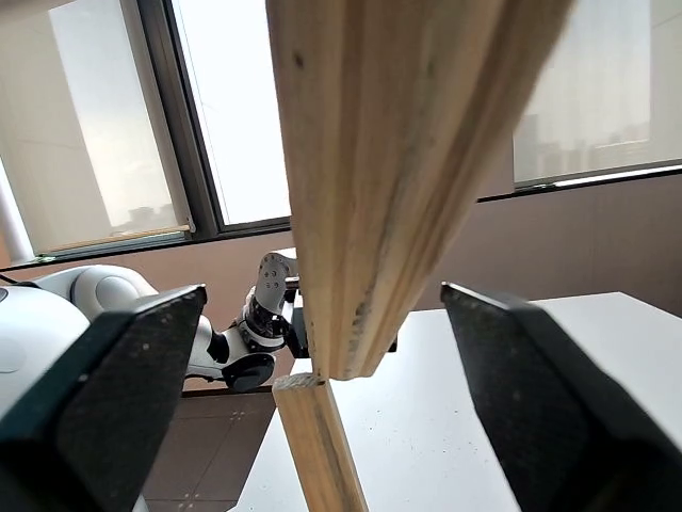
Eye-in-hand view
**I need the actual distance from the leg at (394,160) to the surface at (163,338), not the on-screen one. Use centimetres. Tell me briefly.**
A string stretched from the leg at (394,160) to the surface at (163,338) would measure 6.6 cm.

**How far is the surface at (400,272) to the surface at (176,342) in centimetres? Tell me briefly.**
The surface at (176,342) lies at a distance from the surface at (400,272) of about 6.1 cm.

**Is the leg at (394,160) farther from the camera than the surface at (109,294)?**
no

